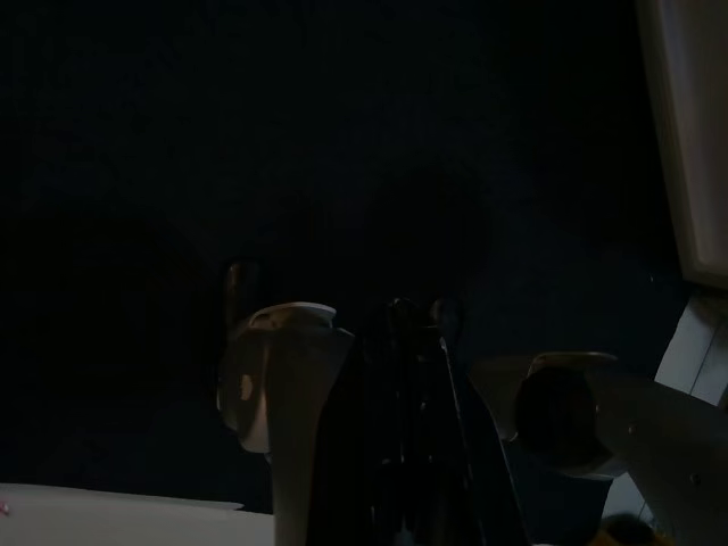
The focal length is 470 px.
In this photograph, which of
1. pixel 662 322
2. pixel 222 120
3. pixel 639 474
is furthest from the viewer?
pixel 662 322

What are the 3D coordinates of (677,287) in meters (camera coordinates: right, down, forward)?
(0.587, 0.027, 0.874)

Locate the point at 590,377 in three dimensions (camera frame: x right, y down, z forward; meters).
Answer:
(0.160, 0.075, 0.332)

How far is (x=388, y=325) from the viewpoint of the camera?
0.305ft

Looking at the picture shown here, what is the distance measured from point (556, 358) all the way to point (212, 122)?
18.26 inches

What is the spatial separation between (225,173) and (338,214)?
0.500 ft

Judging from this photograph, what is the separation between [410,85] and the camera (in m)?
0.629

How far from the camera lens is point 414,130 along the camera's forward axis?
25.33 inches

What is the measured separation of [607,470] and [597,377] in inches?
2.42

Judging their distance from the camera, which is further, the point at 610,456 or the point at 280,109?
the point at 280,109

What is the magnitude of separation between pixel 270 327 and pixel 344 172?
0.301 meters

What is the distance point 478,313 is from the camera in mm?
728

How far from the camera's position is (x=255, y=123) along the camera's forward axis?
22.61 inches

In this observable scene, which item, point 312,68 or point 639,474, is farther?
point 312,68

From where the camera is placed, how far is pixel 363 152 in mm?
622

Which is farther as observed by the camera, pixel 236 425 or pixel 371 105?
pixel 371 105

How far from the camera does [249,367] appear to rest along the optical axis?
0.312 metres

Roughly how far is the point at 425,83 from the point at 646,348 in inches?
25.25

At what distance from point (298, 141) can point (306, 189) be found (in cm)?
6.1

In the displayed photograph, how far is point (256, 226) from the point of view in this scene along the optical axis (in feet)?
1.946

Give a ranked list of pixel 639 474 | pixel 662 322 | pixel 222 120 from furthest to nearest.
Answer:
pixel 662 322 → pixel 222 120 → pixel 639 474

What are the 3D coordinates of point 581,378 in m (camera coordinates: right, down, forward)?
(0.157, 0.077, 0.339)

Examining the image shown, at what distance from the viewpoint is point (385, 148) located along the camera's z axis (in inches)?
24.84
